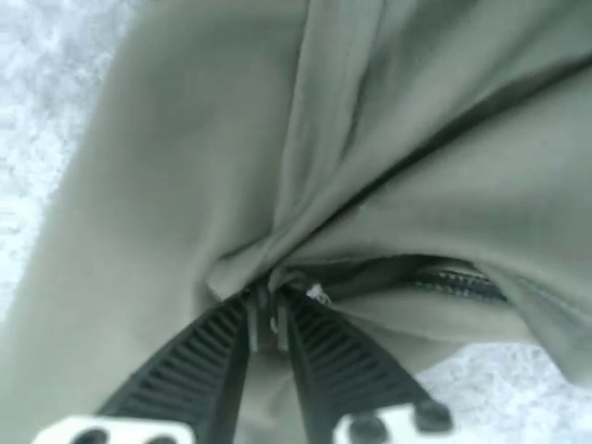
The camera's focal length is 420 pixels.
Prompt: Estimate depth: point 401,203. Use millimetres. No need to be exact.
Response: Around 124 mm.

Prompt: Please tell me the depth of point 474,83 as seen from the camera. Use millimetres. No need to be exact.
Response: Looks like 116 mm.

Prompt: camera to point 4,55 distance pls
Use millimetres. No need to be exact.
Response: Depth: 124 mm.

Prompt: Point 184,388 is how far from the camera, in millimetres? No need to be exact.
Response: It's roughly 96 mm from the lens.

